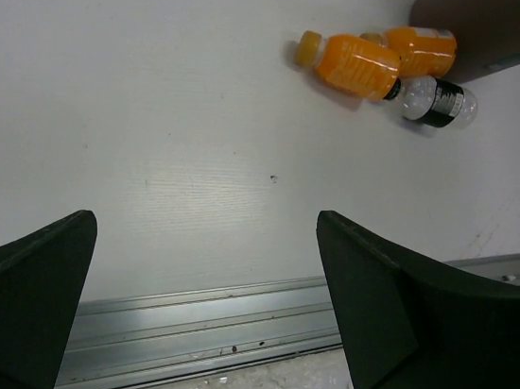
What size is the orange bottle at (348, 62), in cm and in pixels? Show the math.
Actual size ≈ 12.2 cm
Opposite edges: (298, 45), (398, 80)
Size in the image = √((398 − 298)² + (80 − 45)²) = 106 px
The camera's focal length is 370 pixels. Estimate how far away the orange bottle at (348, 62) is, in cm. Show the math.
Depth = focal length × actual size / size in the image = 370 × 12.2 / 106 = 42.6 cm
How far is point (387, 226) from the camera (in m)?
0.470
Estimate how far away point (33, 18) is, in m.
0.353
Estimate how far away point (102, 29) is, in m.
0.376
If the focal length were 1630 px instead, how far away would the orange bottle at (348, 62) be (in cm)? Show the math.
Depth = focal length × actual size / size in the image = 1630 × 12.2 / 106 = 187.6 cm
